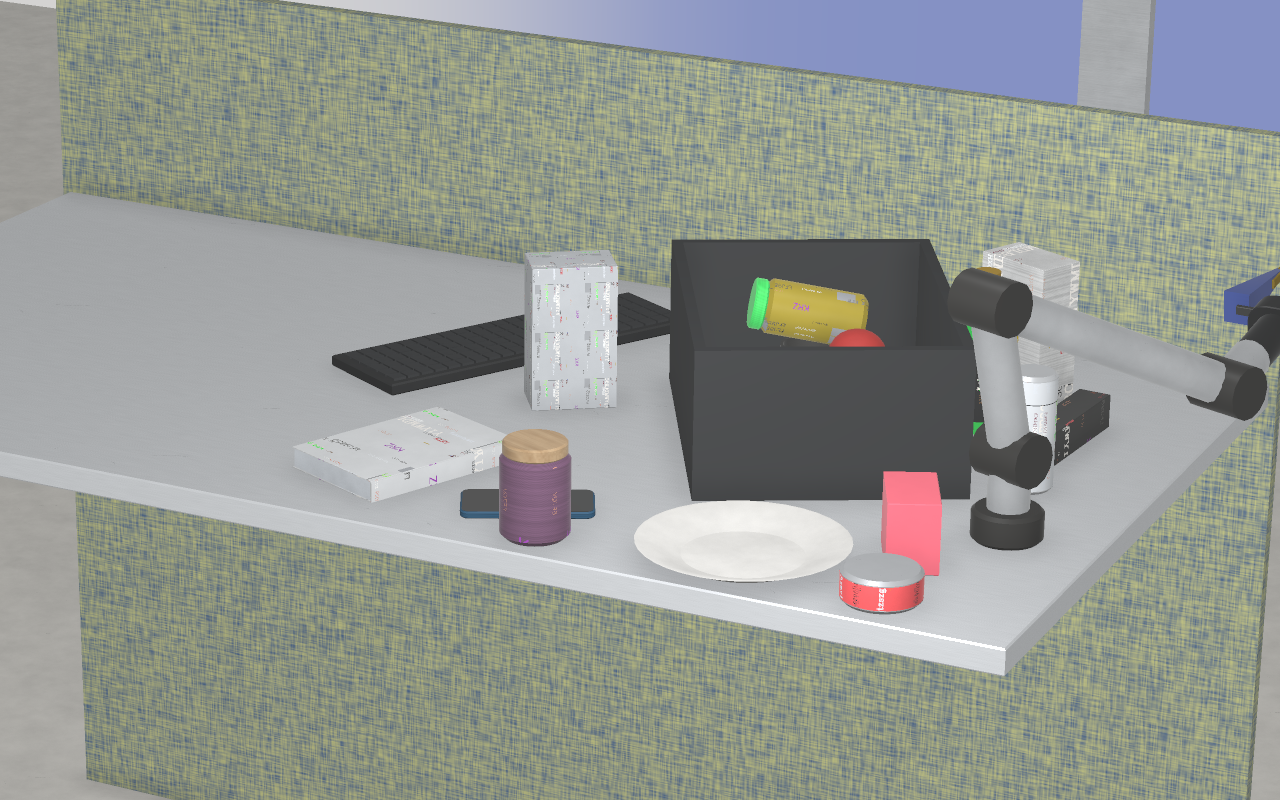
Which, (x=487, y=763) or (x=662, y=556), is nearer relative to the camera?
(x=662, y=556)

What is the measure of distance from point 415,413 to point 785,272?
474mm

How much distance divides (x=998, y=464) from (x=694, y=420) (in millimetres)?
335

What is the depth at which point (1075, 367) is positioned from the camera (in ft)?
14.430

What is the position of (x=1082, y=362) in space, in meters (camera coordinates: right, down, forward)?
(0.528, -0.045, 4.416)

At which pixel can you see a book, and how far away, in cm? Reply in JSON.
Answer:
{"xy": [401, 454], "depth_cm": 401.8}

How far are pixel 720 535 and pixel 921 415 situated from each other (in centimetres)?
26.4

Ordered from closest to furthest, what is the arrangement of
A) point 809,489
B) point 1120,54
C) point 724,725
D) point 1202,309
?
point 809,489 < point 1202,309 < point 724,725 < point 1120,54

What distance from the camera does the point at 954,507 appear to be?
12.985ft

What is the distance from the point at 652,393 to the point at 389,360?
1.029ft

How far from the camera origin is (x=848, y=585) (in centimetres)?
368.2

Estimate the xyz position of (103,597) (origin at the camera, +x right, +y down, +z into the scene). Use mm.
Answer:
(-756, 278, 5219)

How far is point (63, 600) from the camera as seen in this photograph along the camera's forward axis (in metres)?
5.957

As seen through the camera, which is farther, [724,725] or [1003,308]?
[724,725]

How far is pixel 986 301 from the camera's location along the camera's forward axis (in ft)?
12.216

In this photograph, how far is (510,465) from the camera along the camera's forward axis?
12.500 ft

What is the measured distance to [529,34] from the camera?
15.300 ft

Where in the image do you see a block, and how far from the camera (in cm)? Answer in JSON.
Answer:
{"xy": [912, 517], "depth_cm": 375.3}

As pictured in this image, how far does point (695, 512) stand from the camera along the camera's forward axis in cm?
388.9
